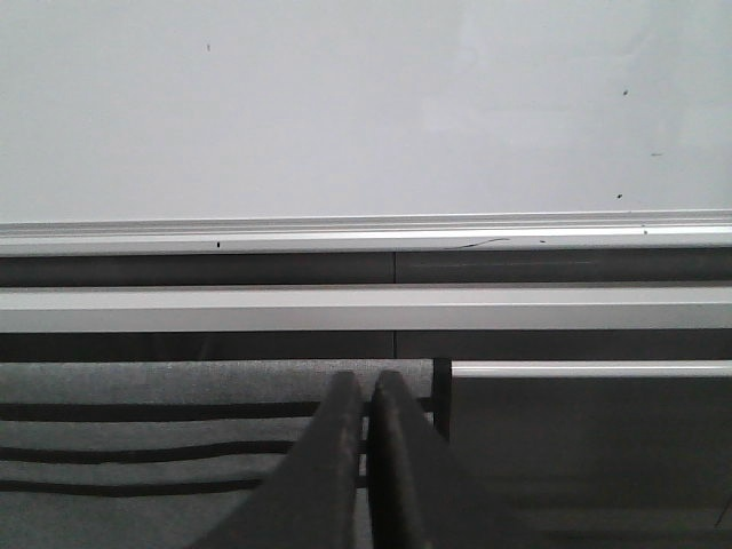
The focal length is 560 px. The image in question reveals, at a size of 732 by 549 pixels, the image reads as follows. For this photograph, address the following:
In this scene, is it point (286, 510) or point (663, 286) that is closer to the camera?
point (286, 510)

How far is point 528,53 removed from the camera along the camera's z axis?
0.238 metres

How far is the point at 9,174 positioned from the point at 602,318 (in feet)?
1.037

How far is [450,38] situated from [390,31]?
0.98 inches

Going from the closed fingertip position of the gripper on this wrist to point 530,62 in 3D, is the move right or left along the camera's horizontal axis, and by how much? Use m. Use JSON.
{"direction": "right", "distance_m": 0.069}

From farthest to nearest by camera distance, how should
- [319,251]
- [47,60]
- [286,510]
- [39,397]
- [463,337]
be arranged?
1. [39,397]
2. [463,337]
3. [319,251]
4. [47,60]
5. [286,510]

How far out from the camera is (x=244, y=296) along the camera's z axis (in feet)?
1.057

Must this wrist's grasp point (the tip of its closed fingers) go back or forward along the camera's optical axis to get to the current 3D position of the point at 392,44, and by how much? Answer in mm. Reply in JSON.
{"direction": "forward", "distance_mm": 121}

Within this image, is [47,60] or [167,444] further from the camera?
[167,444]

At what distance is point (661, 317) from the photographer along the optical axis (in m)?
0.312

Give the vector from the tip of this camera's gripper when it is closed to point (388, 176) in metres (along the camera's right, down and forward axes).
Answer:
(0.011, -0.069, 0.157)

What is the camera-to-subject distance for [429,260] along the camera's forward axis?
12.03 inches

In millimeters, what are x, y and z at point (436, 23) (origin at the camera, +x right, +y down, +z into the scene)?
(28, -93, 232)

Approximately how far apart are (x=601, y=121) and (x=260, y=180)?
16.0 cm

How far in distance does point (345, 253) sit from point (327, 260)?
12 mm

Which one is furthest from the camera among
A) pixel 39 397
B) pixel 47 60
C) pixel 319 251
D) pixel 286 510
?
pixel 39 397

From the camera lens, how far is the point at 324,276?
320mm

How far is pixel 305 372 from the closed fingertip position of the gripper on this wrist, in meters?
0.244

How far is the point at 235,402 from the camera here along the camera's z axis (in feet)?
1.195

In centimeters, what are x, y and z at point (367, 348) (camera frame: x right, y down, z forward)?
(0.1, 6.0, 34.9)

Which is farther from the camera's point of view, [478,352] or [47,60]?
[478,352]

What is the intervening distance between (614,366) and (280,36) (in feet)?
0.878

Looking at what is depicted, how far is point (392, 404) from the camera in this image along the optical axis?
9.6 cm

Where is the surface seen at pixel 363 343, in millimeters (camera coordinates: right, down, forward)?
(-2, 57, 347)

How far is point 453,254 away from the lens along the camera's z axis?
11.88 inches

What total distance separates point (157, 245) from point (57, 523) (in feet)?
0.986

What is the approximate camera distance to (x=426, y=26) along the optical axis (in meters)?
0.233
